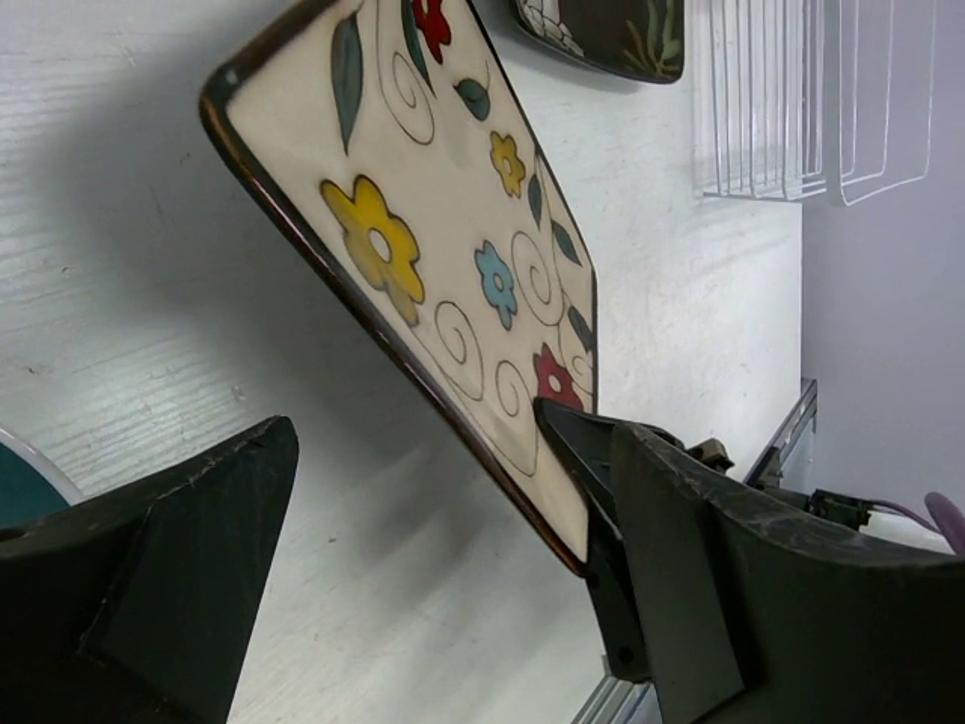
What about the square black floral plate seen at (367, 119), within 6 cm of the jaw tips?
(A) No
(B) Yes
(A) No
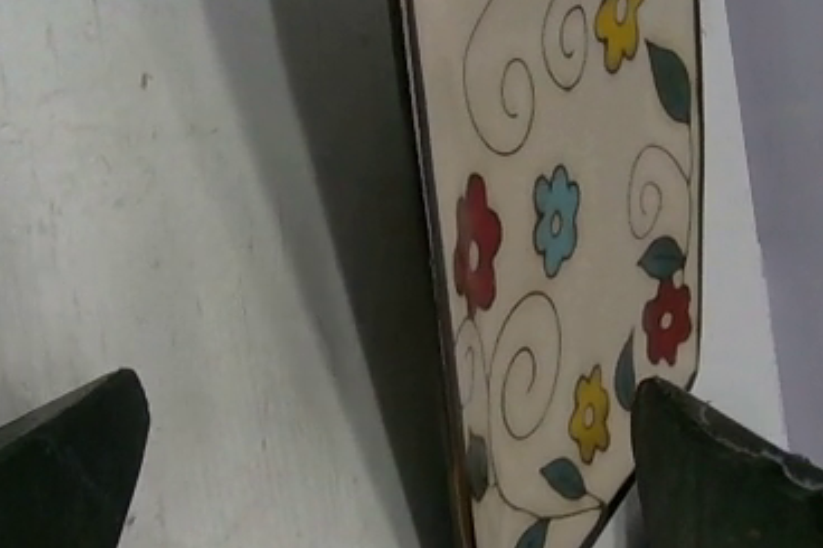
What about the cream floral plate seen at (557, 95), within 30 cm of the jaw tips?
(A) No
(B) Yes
(B) Yes
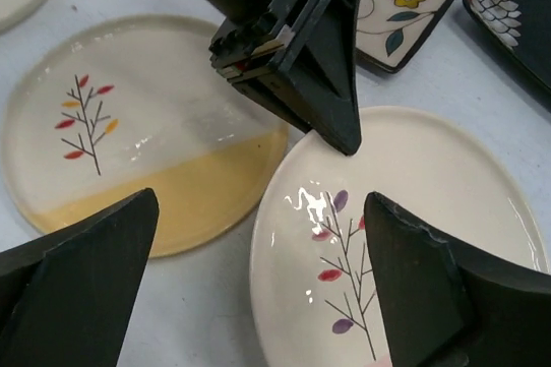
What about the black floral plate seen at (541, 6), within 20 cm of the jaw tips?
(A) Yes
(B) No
(B) No
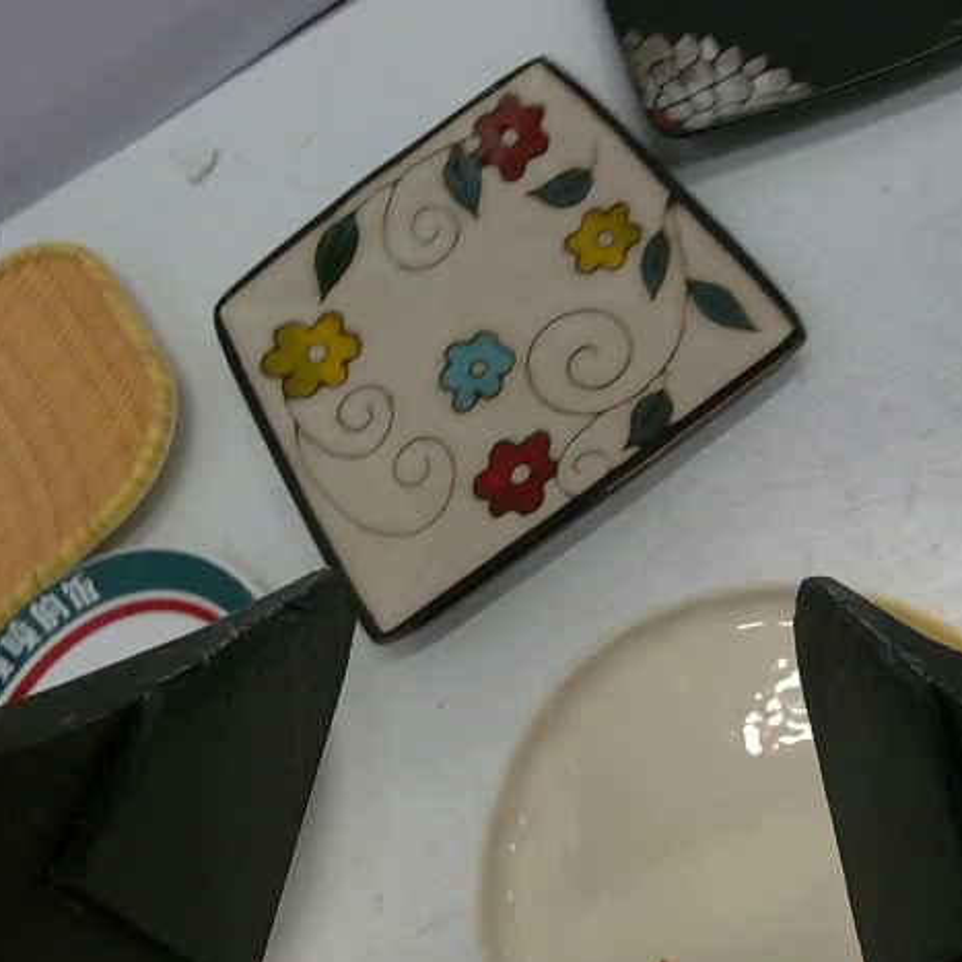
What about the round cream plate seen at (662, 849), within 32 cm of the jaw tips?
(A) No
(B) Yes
(B) Yes
